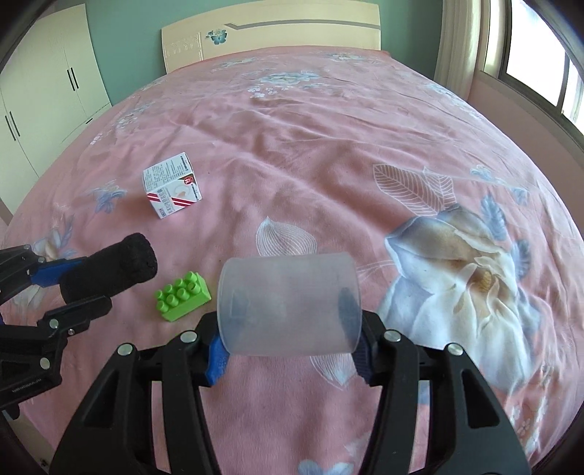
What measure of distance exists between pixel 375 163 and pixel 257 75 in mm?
659

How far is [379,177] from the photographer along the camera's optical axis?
0.234m

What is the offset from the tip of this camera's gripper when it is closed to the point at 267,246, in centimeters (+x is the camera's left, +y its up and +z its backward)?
(2.0, 3.1, -6.4)

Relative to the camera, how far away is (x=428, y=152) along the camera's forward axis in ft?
0.870

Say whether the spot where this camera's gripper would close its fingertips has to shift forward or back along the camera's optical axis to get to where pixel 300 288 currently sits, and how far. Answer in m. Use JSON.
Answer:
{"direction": "back", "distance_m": 0.041}

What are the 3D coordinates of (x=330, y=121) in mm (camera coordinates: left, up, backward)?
(-68, 193, -328)

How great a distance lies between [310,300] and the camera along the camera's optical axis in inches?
3.35

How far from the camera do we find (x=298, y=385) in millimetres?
121

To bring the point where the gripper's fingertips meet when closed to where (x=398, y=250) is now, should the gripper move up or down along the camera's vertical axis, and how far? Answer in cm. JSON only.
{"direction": "up", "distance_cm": 2.7}

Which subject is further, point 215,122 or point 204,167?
point 215,122

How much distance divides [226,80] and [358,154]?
0.697m

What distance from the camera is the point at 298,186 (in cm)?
24.1

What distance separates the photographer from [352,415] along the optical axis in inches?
4.06

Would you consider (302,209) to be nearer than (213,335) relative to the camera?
No

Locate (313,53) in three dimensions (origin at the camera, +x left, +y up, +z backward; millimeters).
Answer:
(-145, 1112, -990)

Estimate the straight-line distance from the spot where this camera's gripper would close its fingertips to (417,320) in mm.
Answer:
95

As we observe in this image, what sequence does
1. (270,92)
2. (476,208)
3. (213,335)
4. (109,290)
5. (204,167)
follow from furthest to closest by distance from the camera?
(270,92)
(204,167)
(476,208)
(109,290)
(213,335)

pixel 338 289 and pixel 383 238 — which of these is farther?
pixel 383 238

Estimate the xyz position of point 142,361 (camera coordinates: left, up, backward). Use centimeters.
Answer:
(5.7, -4.7, -6.3)

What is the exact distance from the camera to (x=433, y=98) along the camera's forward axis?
46.5 centimetres

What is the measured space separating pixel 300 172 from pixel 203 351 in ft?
0.736

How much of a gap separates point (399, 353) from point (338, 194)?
186 mm

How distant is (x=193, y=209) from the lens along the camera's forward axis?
9.16 inches

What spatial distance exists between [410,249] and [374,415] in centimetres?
13.9

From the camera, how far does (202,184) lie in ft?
0.840

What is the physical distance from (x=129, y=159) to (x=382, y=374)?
0.473 m

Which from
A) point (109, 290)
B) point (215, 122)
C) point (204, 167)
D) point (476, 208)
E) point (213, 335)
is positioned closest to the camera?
point (213, 335)
